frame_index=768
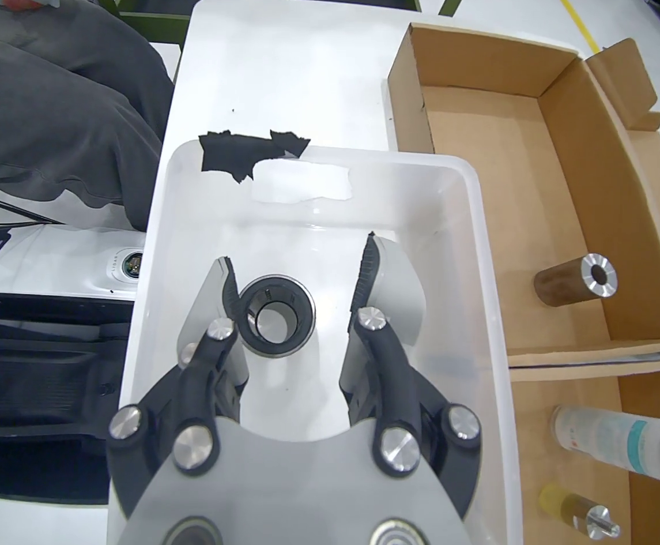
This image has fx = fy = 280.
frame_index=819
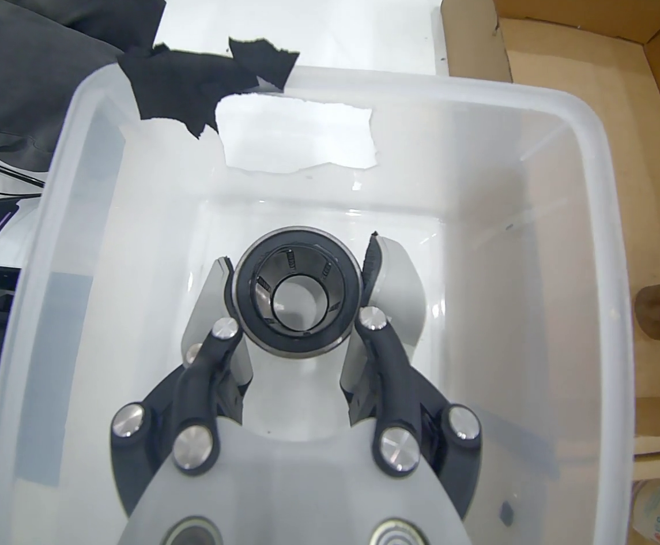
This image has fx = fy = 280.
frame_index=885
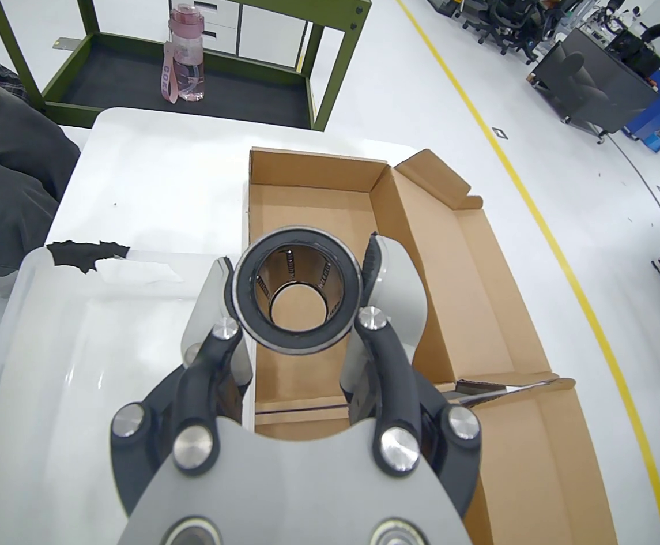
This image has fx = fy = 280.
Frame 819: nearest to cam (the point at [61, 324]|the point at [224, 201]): the point at [61, 324]
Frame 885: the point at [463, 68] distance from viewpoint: 2507 millimeters
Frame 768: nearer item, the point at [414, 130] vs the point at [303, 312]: the point at [303, 312]
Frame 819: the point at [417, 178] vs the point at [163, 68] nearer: the point at [163, 68]
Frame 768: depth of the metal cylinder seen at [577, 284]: 237 millimeters
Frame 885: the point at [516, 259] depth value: 1468 millimeters
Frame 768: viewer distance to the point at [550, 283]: 263 millimeters
